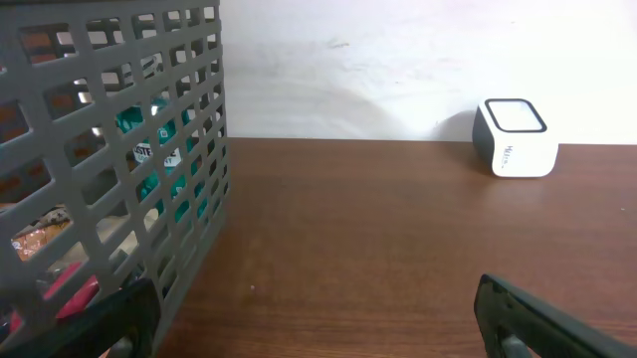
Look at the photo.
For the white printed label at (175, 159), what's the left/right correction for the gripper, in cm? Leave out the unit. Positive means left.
+10.5

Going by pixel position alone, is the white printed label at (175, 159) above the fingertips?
yes

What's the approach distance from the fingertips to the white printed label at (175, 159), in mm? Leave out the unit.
149

